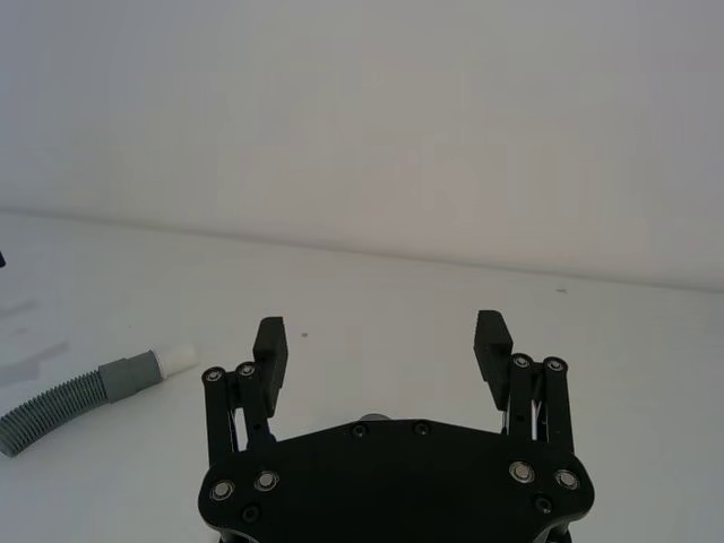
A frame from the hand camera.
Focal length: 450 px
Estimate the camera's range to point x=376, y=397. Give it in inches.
About 12.3 inches.
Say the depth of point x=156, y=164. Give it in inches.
About 19.0 inches.
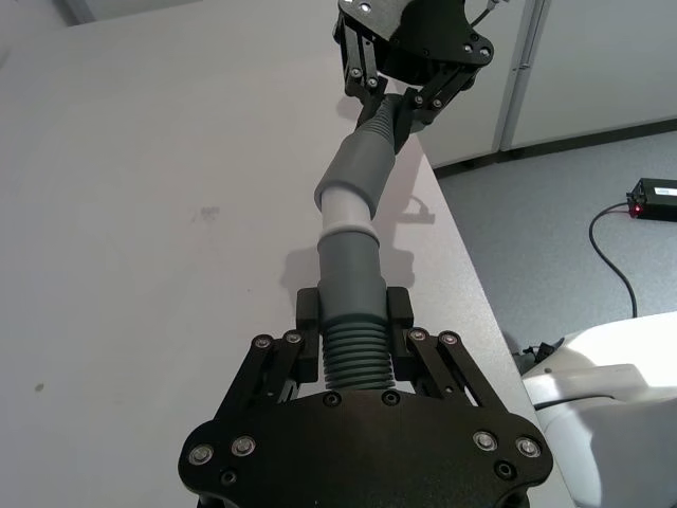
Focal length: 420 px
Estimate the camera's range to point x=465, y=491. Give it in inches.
About 3.7 inches.
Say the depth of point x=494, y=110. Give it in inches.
About 46.0 inches.
